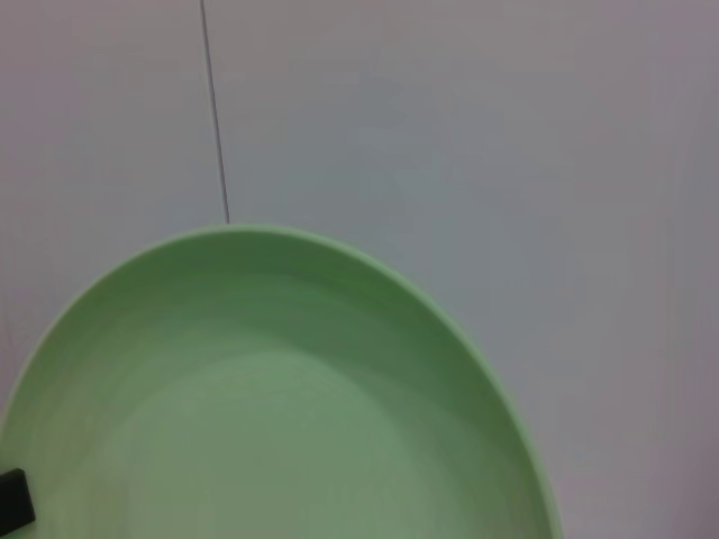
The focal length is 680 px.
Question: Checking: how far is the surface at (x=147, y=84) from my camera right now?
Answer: 50.7cm

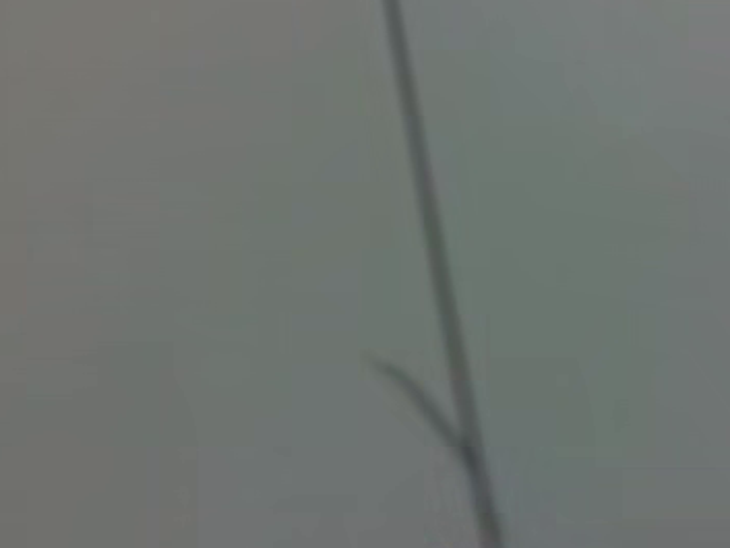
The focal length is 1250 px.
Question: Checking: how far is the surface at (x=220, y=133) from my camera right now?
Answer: 53.2cm

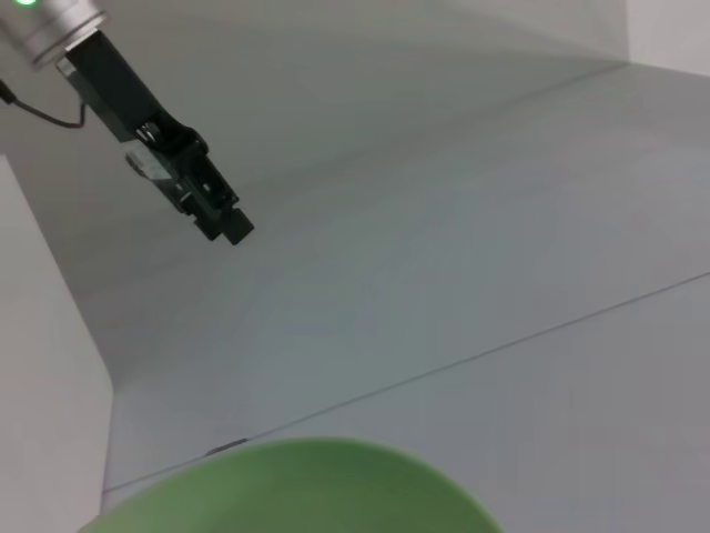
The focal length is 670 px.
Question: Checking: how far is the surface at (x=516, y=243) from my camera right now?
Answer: 88.3cm

